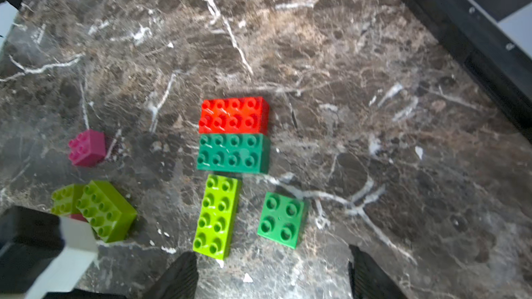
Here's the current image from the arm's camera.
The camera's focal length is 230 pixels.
Counting pixel columns from the left edge, does the small pink cube at <88, 144> come before the middle column?
yes

If this photo were rotated 90 degrees counterclockwise, would the small pink cube at <88, 144> be below or above the long lime green brick at <212, 239>?
below

With pixel rows counted downward from the top edge, which has the larger row number, the long lime green brick at <212, 239> or the small pink cube at <88, 144>?
the long lime green brick

